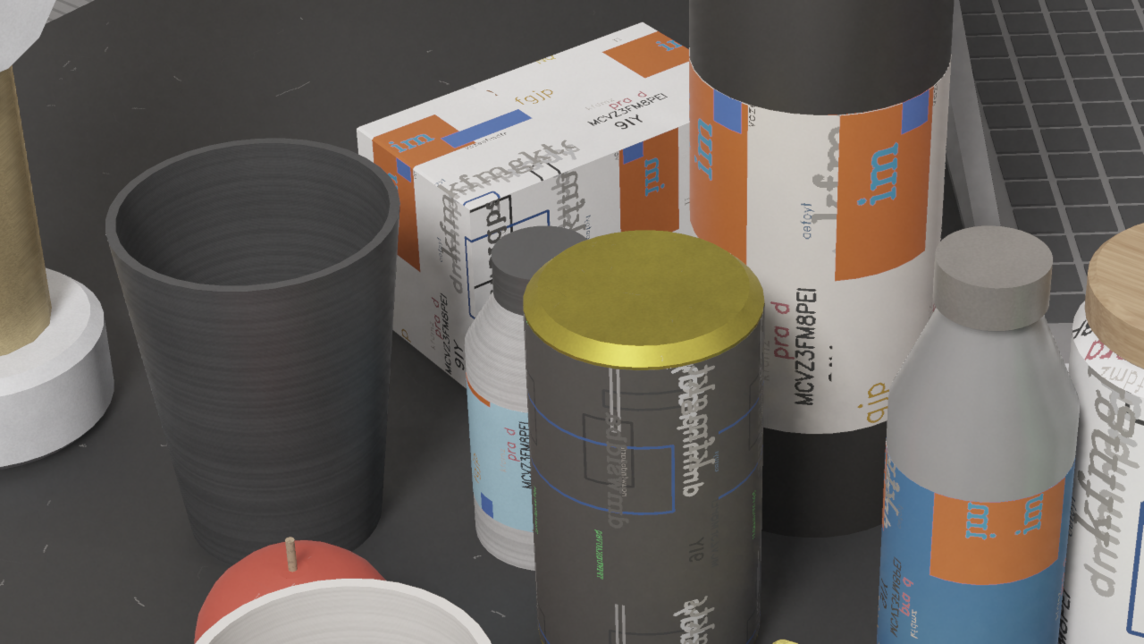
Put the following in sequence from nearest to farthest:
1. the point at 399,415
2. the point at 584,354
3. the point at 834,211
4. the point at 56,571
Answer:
the point at 584,354, the point at 834,211, the point at 56,571, the point at 399,415

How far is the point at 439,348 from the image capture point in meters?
0.903

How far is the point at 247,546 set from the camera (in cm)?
81.3

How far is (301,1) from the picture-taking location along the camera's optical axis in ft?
3.750

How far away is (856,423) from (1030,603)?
0.104 metres

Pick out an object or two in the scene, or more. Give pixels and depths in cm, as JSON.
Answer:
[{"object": "can", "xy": [646, 441], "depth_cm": 71.3}, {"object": "cup", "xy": [266, 353], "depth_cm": 76.2}]

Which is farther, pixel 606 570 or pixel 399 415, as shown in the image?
pixel 399 415

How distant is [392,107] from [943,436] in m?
0.425

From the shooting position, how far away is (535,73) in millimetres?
923

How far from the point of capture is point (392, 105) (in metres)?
1.064

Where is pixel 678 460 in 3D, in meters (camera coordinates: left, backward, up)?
(-0.029, -0.717, -0.037)

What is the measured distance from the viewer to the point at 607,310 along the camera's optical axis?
2.345ft

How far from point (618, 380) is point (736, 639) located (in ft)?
0.344

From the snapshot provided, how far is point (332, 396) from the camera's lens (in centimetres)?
78.2

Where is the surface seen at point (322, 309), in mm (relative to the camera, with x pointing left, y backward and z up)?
(71, -759, 4)

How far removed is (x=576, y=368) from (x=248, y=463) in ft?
0.432

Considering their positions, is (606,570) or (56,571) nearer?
(606,570)

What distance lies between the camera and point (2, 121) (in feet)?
2.706
